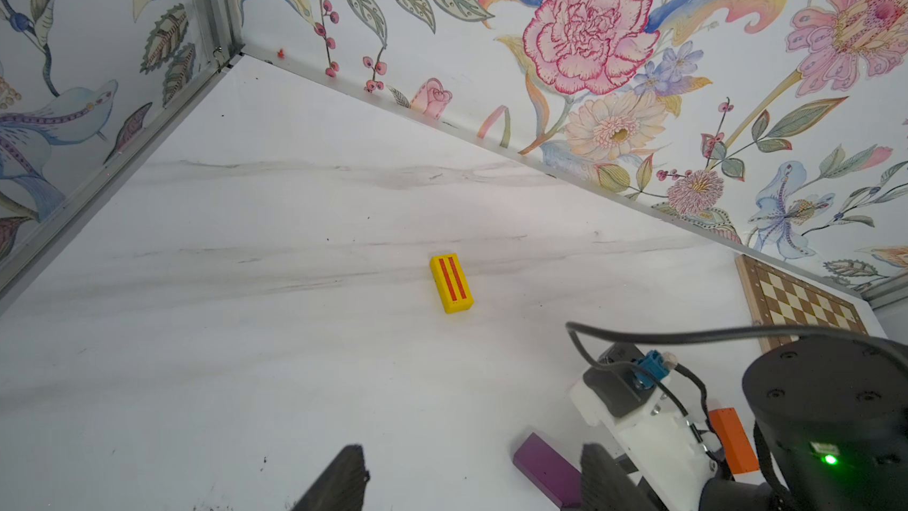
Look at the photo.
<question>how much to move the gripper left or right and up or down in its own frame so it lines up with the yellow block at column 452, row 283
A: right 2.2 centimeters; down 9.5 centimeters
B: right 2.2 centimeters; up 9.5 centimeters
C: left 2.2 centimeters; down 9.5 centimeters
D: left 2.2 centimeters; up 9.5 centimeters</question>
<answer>C: left 2.2 centimeters; down 9.5 centimeters</answer>
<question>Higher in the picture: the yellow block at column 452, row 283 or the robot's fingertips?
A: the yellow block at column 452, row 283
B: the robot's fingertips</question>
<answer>A: the yellow block at column 452, row 283</answer>
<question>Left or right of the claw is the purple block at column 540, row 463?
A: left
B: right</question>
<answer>B: right</answer>
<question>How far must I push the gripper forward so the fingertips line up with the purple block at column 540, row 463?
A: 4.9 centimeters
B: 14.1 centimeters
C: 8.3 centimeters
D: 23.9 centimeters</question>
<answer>B: 14.1 centimeters</answer>
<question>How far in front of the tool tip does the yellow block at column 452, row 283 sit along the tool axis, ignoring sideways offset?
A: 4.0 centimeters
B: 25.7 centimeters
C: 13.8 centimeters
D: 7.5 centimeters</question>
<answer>B: 25.7 centimeters</answer>
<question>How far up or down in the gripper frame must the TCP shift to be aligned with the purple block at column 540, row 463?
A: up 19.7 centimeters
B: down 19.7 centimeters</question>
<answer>B: down 19.7 centimeters</answer>
